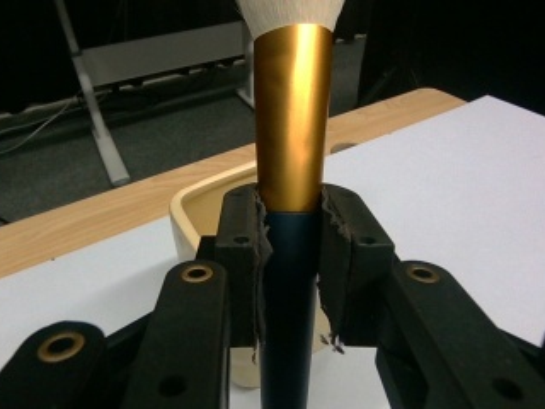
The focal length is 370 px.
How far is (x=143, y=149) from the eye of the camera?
1.58 metres

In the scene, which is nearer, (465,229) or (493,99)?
(465,229)

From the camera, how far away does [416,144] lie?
45.4 centimetres

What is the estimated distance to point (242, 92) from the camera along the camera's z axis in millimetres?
1911

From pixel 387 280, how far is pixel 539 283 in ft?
0.98

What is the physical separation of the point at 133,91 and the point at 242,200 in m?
2.13

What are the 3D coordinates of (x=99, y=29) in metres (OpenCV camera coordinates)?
(-0.756, -0.764, 1.572)

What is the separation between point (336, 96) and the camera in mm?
1944

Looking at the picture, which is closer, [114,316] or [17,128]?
[114,316]

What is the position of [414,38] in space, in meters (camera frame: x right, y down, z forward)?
(0.498, -0.583, 1.319)

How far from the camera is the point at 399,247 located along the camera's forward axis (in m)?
0.33

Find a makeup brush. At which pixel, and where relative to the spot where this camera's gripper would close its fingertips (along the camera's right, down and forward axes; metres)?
(290, 212), offset (0.001, -0.006, -0.021)

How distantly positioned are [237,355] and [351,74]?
7.193ft

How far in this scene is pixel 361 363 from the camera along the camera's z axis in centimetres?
24.8

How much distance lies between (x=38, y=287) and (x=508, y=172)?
18.58 inches

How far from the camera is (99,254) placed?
12.44 inches

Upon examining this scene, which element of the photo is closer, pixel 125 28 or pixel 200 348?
pixel 200 348

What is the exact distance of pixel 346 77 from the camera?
2129mm
